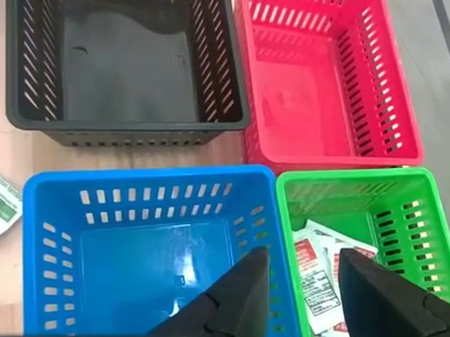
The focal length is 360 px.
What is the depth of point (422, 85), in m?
1.616
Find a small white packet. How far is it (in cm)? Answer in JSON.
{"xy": [325, 313], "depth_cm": 21.7}
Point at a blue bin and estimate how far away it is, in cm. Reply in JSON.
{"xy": [138, 233], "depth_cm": 21.0}
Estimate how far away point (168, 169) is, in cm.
17.0
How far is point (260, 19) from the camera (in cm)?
27.9
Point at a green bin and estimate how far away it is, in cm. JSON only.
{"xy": [378, 204], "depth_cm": 25.7}
